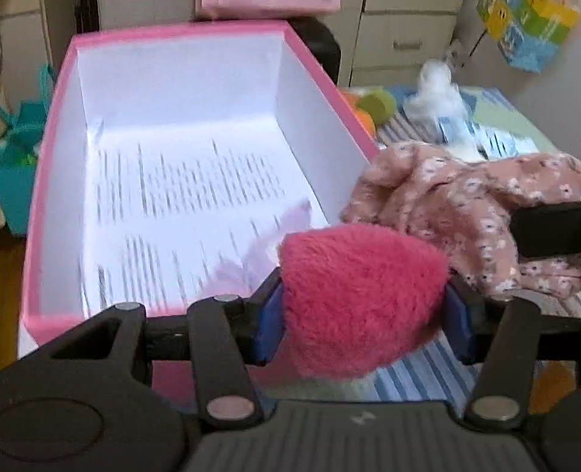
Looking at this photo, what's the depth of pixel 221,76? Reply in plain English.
I'd say 40.5 cm.
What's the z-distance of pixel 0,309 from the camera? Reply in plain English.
Depth: 97.2 cm.
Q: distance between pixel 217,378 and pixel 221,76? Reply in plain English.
roughly 37.6 cm
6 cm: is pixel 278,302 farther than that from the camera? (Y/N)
Y
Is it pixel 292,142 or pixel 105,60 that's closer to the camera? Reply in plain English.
Pixel 105,60 is nearer.
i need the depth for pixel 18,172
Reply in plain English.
Approximately 80.8 cm.
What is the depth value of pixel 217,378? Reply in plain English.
Estimated at 7.6 cm.
